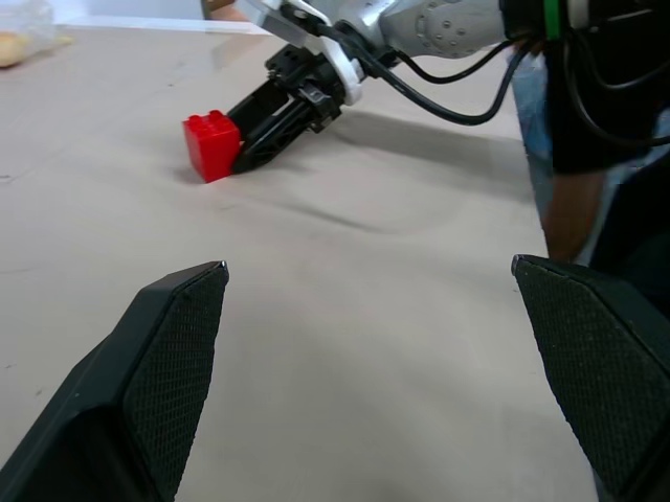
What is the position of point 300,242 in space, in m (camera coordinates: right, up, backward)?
(-0.021, 0.006, -0.255)

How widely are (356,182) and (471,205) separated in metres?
0.08

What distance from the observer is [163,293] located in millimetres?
74

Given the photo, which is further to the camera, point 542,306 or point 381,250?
point 381,250

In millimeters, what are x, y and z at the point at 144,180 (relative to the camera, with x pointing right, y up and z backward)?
(-147, 56, -318)

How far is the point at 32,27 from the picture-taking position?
57.4 centimetres

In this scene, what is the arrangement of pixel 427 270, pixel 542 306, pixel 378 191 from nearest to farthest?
pixel 542 306 → pixel 427 270 → pixel 378 191

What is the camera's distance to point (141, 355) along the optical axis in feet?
0.20

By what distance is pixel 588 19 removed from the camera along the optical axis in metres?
0.26

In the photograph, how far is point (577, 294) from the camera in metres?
0.08

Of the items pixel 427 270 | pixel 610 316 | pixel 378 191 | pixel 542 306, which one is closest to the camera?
pixel 610 316

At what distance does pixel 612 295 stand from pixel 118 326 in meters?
0.08

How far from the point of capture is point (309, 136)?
366 millimetres

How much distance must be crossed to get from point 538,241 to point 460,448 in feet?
0.50

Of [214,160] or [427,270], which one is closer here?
[427,270]

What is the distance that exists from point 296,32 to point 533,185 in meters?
0.20

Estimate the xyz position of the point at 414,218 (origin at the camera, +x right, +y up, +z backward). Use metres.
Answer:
(0.052, 0.023, -0.273)

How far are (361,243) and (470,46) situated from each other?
0.17 meters

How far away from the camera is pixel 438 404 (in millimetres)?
170

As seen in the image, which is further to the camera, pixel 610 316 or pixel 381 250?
pixel 381 250

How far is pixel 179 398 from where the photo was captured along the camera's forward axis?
0.07 metres

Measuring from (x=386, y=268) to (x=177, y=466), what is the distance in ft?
0.58

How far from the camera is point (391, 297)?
218mm
